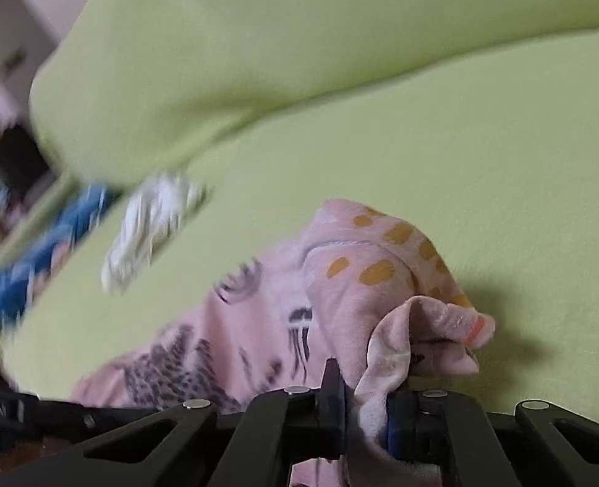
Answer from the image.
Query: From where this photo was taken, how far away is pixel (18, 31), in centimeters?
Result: about 204.4 cm
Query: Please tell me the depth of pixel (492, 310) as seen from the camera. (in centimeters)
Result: about 21.8 cm
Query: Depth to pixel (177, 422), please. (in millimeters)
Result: about 84 mm
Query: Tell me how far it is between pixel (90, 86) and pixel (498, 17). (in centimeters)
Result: about 83.9 cm
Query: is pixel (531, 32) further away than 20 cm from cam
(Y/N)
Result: Y
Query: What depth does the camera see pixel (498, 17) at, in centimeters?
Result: about 37.5 cm
